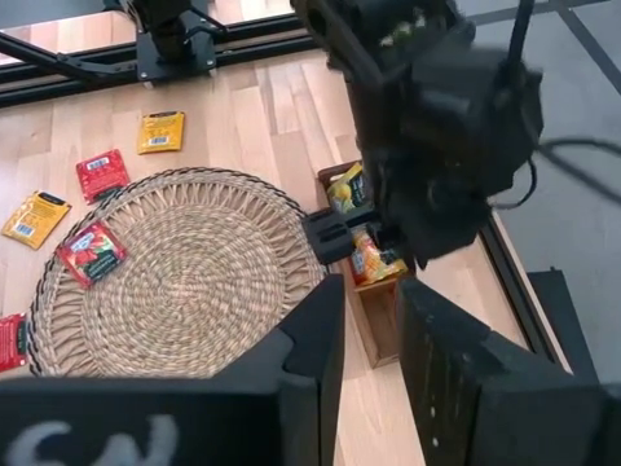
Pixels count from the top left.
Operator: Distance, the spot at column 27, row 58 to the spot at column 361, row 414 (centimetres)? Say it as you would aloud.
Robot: sixty-seven centimetres
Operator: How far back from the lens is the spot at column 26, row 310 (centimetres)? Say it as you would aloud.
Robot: fifty-four centimetres
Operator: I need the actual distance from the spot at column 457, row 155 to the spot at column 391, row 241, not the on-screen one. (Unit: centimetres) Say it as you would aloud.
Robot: eleven centimetres
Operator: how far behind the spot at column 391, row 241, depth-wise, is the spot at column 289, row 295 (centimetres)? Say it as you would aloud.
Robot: seventeen centimetres
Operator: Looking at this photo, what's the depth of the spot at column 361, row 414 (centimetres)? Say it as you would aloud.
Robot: forty-five centimetres
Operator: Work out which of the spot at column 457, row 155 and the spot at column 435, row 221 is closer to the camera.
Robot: the spot at column 457, row 155
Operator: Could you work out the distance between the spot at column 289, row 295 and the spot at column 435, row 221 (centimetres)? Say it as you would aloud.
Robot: twenty-six centimetres
